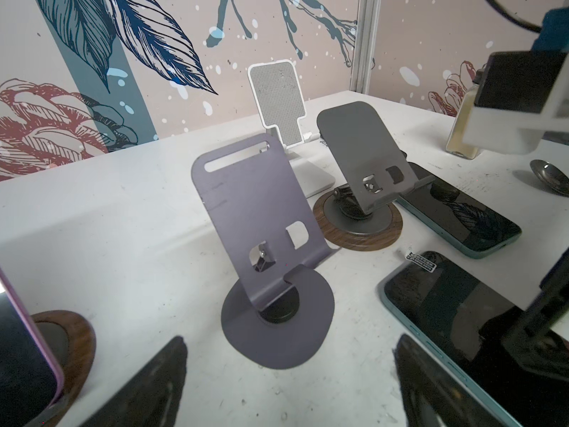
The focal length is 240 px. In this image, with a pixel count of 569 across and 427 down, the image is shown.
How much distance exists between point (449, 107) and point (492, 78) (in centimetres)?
53.6

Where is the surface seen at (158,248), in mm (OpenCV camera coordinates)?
(-124, 32, 240)

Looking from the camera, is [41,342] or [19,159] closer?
[41,342]

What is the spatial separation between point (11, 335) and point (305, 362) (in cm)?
15.4

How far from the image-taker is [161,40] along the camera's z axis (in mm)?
425

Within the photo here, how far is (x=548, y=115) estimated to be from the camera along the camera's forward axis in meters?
0.108

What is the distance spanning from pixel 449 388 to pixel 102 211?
1.138 feet

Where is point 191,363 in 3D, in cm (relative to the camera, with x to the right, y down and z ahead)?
(-6.1, 9.2, 16.0)

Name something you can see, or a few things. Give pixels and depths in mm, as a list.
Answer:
- wood-ringed stand [77, 332]: 172 mm

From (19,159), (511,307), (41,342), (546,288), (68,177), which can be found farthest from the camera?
(19,159)

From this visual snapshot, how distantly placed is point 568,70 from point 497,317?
5.59 inches

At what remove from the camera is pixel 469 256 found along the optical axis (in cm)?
21.6

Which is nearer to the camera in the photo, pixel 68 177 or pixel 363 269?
pixel 363 269

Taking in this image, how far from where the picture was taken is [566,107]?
0.107 metres

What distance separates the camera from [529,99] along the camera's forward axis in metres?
0.112

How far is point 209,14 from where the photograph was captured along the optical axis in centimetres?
44.8

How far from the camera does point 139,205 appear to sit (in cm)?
29.5

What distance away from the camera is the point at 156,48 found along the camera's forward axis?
0.426m
